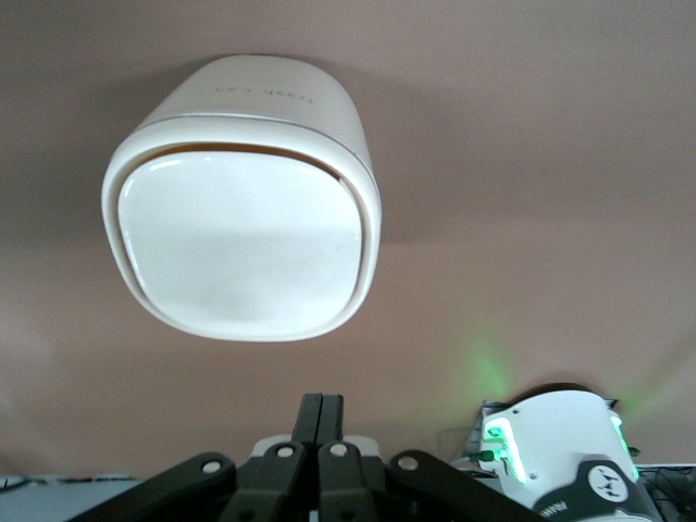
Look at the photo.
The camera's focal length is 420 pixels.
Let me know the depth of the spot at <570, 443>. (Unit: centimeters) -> 49.3 cm.
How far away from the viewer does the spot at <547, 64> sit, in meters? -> 0.282 m.
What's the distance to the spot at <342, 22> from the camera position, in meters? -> 0.261 m.
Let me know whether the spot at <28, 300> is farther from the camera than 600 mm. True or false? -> False.
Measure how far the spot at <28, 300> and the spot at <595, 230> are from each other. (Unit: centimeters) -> 54.1 cm.
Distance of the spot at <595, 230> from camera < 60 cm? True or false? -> True.
